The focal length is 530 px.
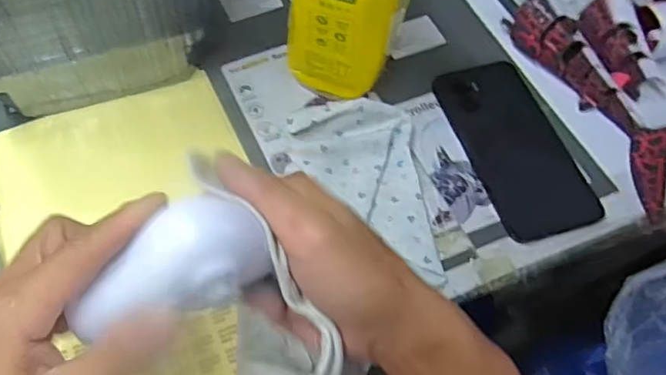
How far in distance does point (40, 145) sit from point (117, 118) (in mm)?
70

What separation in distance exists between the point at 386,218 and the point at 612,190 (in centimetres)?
18.8

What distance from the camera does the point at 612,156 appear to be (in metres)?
0.49

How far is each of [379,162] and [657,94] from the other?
272 mm

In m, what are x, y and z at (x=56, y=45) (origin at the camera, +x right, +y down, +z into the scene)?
(-0.210, -0.109, 0.377)

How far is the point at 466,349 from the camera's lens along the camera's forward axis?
272 millimetres

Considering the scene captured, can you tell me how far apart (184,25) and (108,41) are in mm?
61

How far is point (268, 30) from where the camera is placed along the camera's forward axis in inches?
20.47

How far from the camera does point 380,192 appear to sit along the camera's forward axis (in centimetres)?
43.4

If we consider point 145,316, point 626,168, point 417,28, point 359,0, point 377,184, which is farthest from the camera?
point 417,28

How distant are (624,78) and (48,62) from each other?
1.553 ft

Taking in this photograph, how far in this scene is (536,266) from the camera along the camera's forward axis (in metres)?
0.43

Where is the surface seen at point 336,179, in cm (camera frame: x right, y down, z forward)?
(0.1, -0.6, 43.7)

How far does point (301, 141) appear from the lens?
0.45m

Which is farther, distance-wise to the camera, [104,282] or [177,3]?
[177,3]

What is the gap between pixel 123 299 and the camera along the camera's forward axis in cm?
23.3

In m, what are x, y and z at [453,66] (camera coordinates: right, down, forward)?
(0.108, -0.111, 0.522)

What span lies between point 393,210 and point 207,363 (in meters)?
0.18

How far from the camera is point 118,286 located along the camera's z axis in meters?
0.23

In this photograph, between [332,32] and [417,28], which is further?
[417,28]

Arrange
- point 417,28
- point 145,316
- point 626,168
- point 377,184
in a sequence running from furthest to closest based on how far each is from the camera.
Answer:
point 417,28 → point 626,168 → point 377,184 → point 145,316

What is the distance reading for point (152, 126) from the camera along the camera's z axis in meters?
0.45

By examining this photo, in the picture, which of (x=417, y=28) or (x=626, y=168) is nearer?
(x=626, y=168)
